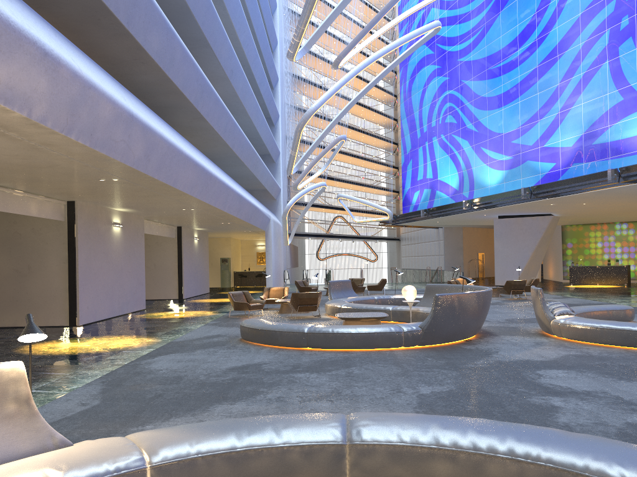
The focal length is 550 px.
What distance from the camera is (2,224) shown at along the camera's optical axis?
15.1 metres

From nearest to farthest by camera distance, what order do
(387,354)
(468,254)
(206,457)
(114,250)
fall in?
1. (206,457)
2. (387,354)
3. (114,250)
4. (468,254)

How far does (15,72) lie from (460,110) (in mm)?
29692

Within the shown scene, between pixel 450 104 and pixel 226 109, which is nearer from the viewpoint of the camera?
pixel 226 109

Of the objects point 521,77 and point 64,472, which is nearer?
point 64,472

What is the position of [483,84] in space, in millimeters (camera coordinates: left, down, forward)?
(-9067, -9521, 30268)

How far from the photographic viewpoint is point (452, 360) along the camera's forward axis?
8.78 metres

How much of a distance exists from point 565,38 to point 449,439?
25.1 metres

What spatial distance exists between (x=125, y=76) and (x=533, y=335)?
39.8ft

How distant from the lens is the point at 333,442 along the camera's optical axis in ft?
12.7

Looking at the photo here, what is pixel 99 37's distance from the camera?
1229 centimetres

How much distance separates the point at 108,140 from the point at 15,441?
637cm

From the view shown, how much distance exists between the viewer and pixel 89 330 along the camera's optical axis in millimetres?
13997

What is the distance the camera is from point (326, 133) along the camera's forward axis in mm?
27648

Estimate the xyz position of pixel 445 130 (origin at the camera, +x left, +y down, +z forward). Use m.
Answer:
(-7.91, -7.96, 34.44)

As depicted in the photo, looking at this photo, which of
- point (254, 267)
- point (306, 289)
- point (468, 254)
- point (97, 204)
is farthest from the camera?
point (468, 254)

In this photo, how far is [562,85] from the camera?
80.1 feet

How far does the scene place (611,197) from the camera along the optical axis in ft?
78.9

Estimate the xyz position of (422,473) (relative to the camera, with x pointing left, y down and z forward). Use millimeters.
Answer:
(-712, 1480, 3767)

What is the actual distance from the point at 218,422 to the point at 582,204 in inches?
1033

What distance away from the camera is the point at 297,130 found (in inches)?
916

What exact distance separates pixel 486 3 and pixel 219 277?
23625 mm

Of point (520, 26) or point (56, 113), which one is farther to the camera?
point (520, 26)
